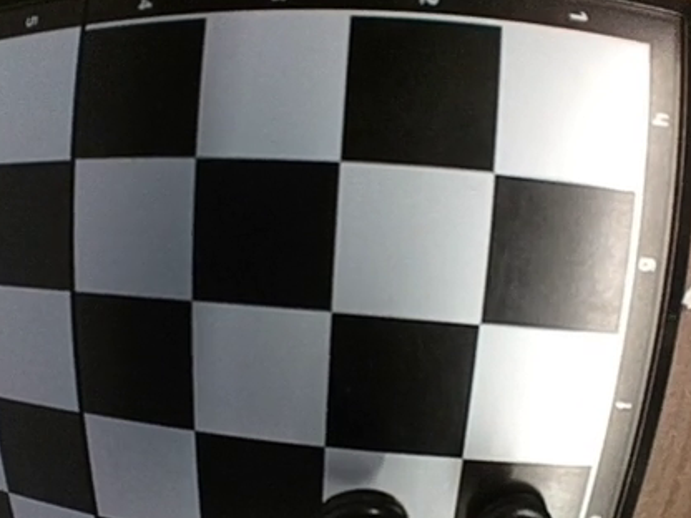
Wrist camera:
What depth does the camera see pixel (387, 178) at? 114 mm.
What depth does the camera see pixel (372, 140) at? 113 mm.
What depth does the camera see pixel (484, 316) at? 114 mm.
What depth does the camera see pixel (598, 153) at? 108 mm.
What depth does the camera see pixel (401, 88) at? 111 mm.
What depth does the camera see pixel (613, 249) at? 110 mm.
Range to pixel (50, 93)? 120 mm.
